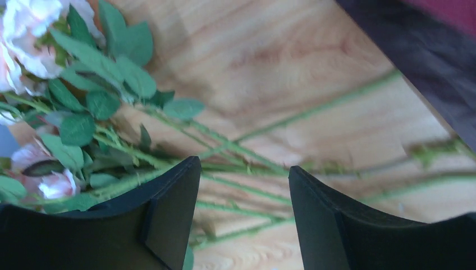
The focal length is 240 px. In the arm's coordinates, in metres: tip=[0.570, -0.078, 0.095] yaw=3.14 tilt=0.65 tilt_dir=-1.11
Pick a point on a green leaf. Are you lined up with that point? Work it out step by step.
Green leaf: at (182, 109)
Where the gripper would land if it went straight down: (268, 136)
Error right in the image: about -0.074 m
Error up in the image: about 0.022 m
Image right, in the arm's axes = (cos(yaw), sin(yaw)) = (cos(3.14), sin(3.14)) = (-1.000, 0.002)
Image up, in the arm's axes = (-sin(yaw), cos(yaw)) = (-0.002, -1.000)
Move = error right * image right + error up * image up = -0.074 * (-1.000, 0.002) + 0.022 * (-0.002, -1.000) = (0.074, -0.022) m
Target = tip + move = (0.570, -0.078) + (0.074, -0.022) = (0.644, -0.100) m
Length of the move = sqrt(0.074^2 + (-0.022)^2) = 0.077 m
Lined up (within 0.02 m)? 0.077 >= 0.02, so no
